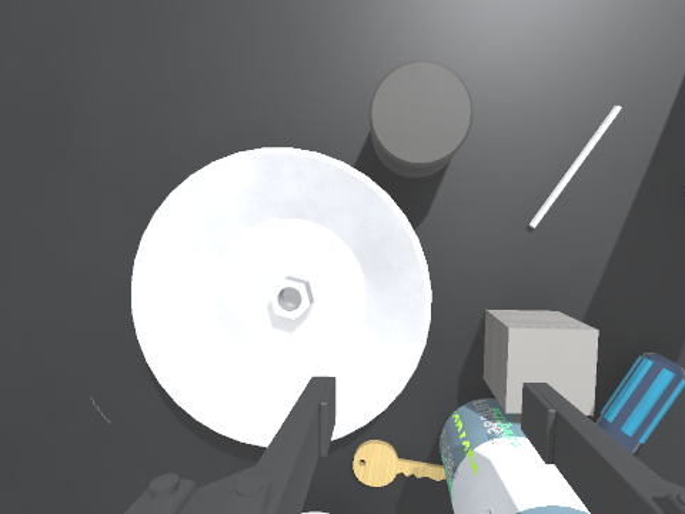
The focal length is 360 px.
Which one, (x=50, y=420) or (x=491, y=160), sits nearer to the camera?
(x=491, y=160)

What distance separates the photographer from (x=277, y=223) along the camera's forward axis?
199 mm

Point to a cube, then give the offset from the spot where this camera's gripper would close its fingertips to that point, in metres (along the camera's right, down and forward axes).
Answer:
[540,356], offset (0.058, -0.005, 0.034)

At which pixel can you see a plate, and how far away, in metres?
(233,270), 0.204 metres

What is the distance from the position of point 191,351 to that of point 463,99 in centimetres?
18.3

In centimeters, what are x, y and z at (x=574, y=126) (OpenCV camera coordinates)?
(12.1, -6.8, 17.8)

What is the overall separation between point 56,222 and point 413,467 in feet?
0.793

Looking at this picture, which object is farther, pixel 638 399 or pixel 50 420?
pixel 50 420

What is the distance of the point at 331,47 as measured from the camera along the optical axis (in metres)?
0.193

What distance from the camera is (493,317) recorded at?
0.177 m

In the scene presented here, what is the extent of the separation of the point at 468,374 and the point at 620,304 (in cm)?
8.9

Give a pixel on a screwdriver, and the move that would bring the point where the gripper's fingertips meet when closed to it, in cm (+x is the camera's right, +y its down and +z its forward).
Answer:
[641,400], offset (11.9, 2.2, 4.8)

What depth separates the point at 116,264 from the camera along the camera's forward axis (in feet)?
0.710

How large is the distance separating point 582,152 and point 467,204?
0.064 m

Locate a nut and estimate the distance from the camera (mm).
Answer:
(280, 301), 194 mm

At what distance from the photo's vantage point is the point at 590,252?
0.181 m

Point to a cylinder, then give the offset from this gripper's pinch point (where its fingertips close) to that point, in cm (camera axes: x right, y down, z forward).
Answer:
(420, 117), offset (0.6, -10.9, 3.7)

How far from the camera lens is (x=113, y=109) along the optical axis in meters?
0.210

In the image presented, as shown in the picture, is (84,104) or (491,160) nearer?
(491,160)

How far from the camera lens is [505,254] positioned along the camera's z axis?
18.7 cm

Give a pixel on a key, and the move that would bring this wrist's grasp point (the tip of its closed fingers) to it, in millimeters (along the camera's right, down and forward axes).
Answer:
(388, 464), offset (-2, 67, 82)

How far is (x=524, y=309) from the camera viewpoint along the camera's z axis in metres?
0.188

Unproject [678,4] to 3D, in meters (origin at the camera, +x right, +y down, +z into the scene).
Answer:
(0.170, -0.127, 0.168)
